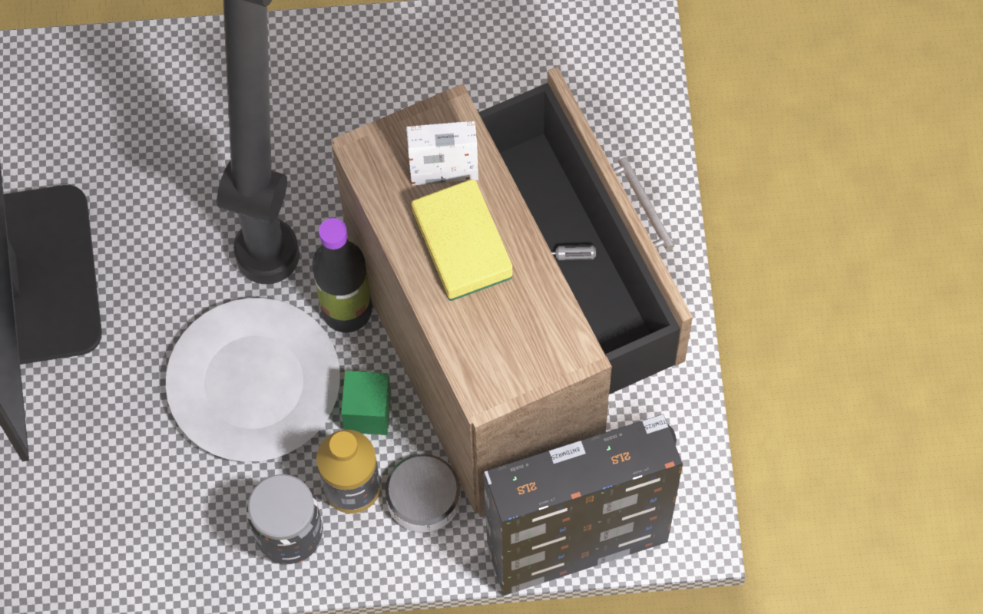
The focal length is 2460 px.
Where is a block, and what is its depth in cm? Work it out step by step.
Location: (366, 402)
Opposite edges: (363, 434), (368, 372)
Size in pixels = √((368 - 363)² + (434 - 372)²) = 62 px
Physical size ≈ 7.5 cm
Distance from the camera = focal length · physical size / size in pixels = 2460 · 7.5 / 62 = 297.6 cm
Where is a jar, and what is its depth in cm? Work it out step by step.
Location: (285, 519)
Opposite edges: (252, 530), (318, 508)
Size in pixels = √((318 - 252)² + (530 - 508)²) = 70 px
Physical size ≈ 7.6 cm
Distance from the camera = focal length · physical size / size in pixels = 2460 · 7.6 / 70 = 267.1 cm
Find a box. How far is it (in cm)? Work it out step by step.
Location: (442, 153)
Opposite edges: (409, 155), (476, 150)
Size in pixels = √((476 - 409)² + (155 - 150)²) = 67 px
Physical size ≈ 6.9 cm
Distance from the camera = focal length · physical size / size in pixels = 2460 · 6.9 / 67 = 253.3 cm
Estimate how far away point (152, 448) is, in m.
2.842
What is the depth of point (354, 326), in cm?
288.0
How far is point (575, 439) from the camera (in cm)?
270.6
